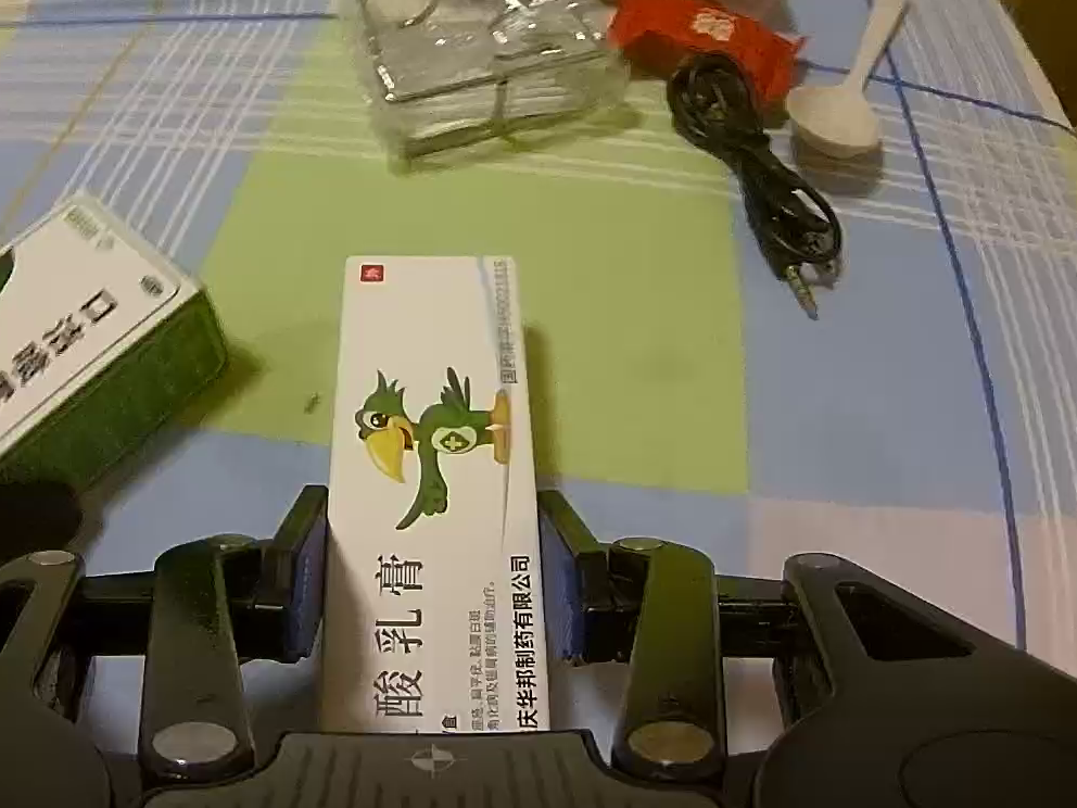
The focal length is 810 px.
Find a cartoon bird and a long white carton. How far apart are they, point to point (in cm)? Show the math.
Cartoon bird: pixel (447, 427), depth: about 14.0 cm
Long white carton: pixel (435, 643), depth: about 12.0 cm
Offset across the image: about 3.2 cm
Depth offset = 14.0 - 12.0 = 2.0 cm
Total distance = sqrt(offset across the image^2 + depth offset^2) = sqrt(3.2^2 + 2.0^2) = 3.8 cm
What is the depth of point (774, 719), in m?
0.132
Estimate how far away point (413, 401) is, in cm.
14.4
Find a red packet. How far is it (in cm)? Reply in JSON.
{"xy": [659, 25], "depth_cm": 25.8}
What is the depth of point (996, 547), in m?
0.162
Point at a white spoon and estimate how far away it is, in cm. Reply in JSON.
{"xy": [834, 118], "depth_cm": 24.2}
